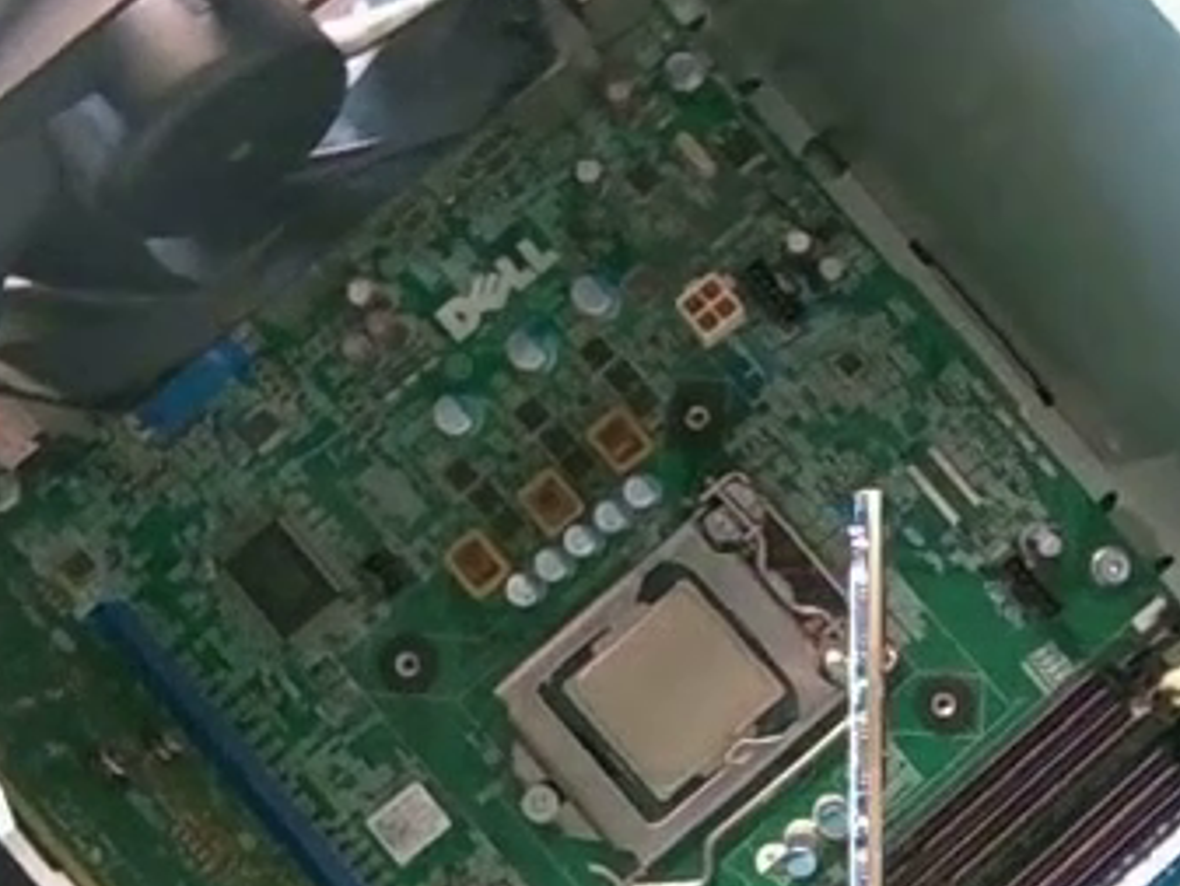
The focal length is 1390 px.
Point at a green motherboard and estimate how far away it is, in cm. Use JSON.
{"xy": [442, 597], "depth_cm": 27.5}
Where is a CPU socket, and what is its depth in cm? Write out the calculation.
Position in the image: (667, 705)
Endpoints: (567, 795), (818, 566)
Size in pixels = √((818 - 567)² + (795 - 566)²) = 340 px
Physical size ≈ 6.6 cm
Depth = focal length · physical size / size in pixels = 1390 · 6.6 / 340 = 27.0 cm
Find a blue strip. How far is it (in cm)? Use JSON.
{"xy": [113, 618], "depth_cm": 26.3}
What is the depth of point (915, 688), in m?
0.277
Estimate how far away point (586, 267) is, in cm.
28.1
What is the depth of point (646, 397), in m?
0.279
